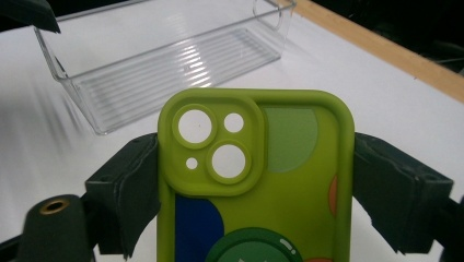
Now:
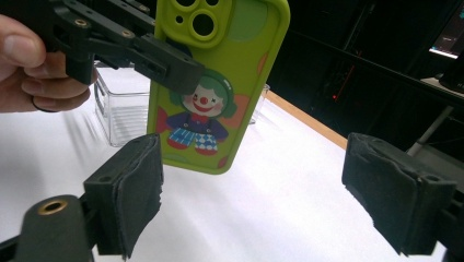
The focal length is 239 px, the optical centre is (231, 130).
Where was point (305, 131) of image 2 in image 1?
[352, 55]
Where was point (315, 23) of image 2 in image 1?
out of view
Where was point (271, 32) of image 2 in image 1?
moved
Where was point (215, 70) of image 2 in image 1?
moved
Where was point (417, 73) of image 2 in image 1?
out of view
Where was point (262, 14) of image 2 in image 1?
moved
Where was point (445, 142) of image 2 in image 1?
out of view
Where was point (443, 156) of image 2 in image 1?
out of view
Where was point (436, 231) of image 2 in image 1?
on the gripper
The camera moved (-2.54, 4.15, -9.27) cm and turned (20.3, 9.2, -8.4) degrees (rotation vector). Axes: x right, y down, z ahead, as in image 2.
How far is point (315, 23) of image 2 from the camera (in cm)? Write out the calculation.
In image 1: out of view, so can't triangulate
Depth by eye: about 158.7 cm
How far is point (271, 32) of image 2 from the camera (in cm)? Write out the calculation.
In image 1: it moved, so can't triangulate
Depth by eye: about 14.0 cm
